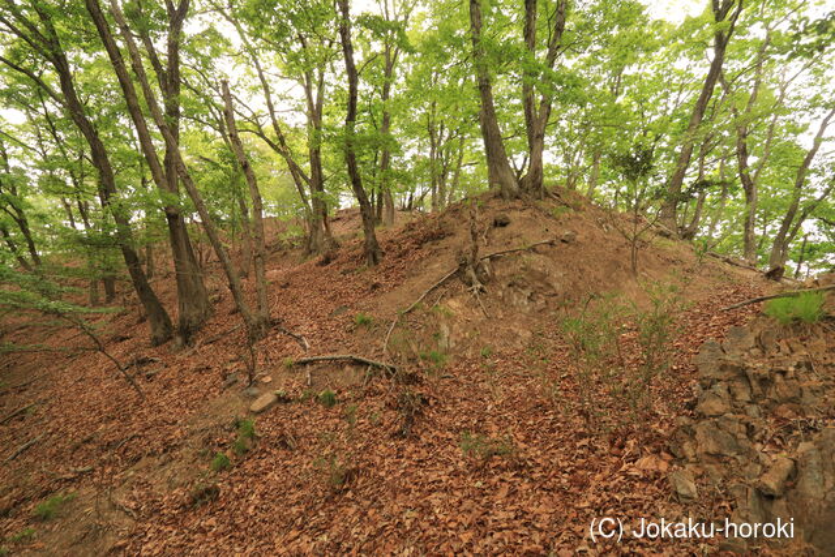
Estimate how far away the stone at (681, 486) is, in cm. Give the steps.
Edges: (683, 470), (683, 499)
Actual size ≈ 28.9 cm
Size in pixels = 499 − 470 = 29 px
Focal length ≈ 300 px
Depth = focal length × actual size ÷ size in pixels = 300 × 28.9 ÷ 29 = 299.0 cm
